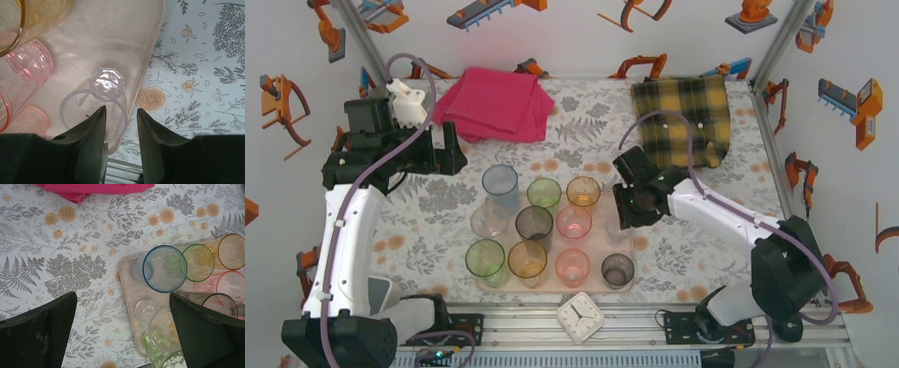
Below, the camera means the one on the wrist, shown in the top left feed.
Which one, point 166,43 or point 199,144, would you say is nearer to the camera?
point 199,144

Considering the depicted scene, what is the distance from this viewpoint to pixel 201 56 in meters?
0.172

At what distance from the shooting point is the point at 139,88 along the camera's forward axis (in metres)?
0.201

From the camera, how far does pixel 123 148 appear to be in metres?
0.267

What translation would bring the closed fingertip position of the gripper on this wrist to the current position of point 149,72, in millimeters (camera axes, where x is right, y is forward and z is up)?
(35, 40, 43)

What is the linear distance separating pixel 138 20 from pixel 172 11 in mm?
35

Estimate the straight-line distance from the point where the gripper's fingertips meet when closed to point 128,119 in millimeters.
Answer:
83

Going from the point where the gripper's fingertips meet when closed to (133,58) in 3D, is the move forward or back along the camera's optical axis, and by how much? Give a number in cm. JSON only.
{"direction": "forward", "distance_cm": 2.9}

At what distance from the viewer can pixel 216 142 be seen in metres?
0.034

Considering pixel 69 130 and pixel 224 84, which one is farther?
pixel 224 84

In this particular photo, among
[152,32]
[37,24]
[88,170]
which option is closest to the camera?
[88,170]

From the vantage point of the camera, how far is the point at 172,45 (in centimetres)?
17.0

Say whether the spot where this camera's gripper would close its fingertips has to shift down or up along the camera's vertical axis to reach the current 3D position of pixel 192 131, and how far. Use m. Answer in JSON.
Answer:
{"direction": "down", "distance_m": 0.042}

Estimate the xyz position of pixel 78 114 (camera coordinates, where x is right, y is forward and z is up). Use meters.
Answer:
(-0.064, 0.215, -0.033)

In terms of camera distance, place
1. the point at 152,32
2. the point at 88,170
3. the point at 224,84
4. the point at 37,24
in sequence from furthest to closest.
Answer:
the point at 224,84 > the point at 152,32 > the point at 37,24 > the point at 88,170

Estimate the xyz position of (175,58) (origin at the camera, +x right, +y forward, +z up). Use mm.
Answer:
(61, 177, 38)

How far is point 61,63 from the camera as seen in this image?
0.630 feet

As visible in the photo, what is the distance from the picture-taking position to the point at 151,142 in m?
0.074

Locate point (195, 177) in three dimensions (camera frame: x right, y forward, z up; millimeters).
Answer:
(18, 37, -22)

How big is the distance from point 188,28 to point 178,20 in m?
0.014

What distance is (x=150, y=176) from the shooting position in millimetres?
82

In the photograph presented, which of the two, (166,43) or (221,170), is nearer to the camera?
(221,170)

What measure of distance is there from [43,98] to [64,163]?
0.650 ft

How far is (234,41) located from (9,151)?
20.5cm

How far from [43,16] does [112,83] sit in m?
0.107

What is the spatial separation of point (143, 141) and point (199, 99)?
13.3 centimetres

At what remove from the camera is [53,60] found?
19.1 centimetres
